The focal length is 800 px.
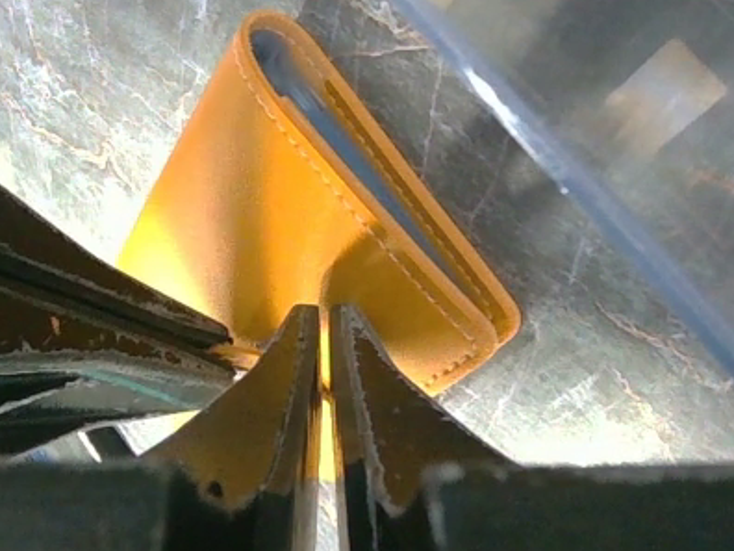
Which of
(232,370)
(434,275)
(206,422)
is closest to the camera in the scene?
(206,422)

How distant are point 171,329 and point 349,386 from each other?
60 mm

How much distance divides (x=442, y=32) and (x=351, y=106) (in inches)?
0.91

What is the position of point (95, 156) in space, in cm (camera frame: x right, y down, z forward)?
(-7.9, -3.4, 22.6)

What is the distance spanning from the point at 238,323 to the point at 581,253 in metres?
0.07

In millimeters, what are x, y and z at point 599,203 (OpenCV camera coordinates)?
(35, -11, 123)

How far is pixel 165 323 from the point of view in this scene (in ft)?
0.49

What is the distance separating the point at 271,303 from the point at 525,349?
0.05m

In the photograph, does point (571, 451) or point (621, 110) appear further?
point (571, 451)

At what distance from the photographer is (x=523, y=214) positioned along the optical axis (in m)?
0.13

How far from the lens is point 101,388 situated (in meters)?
0.14

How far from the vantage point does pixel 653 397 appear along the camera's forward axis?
13.1 cm

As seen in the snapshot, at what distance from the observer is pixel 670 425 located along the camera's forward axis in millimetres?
131

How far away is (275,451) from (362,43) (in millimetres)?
85

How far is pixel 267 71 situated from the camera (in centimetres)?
14.6

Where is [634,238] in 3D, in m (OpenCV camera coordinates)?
(0.040, -0.006, 0.121)

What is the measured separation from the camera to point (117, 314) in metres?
0.14

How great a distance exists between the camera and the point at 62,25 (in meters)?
0.21

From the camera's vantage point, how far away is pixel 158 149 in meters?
0.20

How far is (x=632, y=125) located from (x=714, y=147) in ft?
0.04

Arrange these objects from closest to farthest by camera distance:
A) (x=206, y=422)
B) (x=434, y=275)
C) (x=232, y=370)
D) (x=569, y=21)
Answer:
(x=206, y=422) → (x=569, y=21) → (x=434, y=275) → (x=232, y=370)

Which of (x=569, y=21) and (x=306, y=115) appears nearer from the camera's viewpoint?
(x=569, y=21)
